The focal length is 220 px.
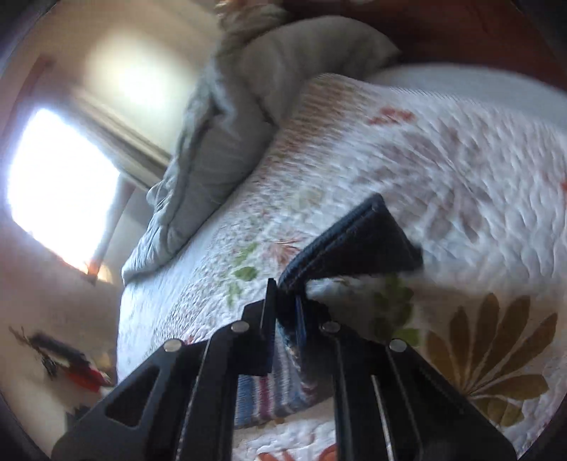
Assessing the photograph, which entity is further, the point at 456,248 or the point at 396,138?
the point at 396,138

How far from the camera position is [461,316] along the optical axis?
0.349 feet

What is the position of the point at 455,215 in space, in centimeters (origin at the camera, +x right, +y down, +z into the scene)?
(13.9, -1.5, 13.8)

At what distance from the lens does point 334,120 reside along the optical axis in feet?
1.030

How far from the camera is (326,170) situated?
0.922 ft

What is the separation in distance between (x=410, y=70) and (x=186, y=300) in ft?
2.148

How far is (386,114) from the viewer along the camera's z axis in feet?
0.790

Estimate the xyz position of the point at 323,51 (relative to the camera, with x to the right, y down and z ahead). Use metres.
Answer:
(0.083, -0.400, 0.347)

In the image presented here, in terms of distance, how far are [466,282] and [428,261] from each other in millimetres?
37

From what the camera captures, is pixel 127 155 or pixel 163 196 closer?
pixel 163 196

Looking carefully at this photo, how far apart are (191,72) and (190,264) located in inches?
65.85

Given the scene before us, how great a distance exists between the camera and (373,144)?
238 mm

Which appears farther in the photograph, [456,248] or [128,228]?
[128,228]

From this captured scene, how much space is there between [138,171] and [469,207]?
6.314 ft

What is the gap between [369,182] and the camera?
22.1cm

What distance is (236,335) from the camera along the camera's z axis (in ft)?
0.233

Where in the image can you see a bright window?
(61, 184)

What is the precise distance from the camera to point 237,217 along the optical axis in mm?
408
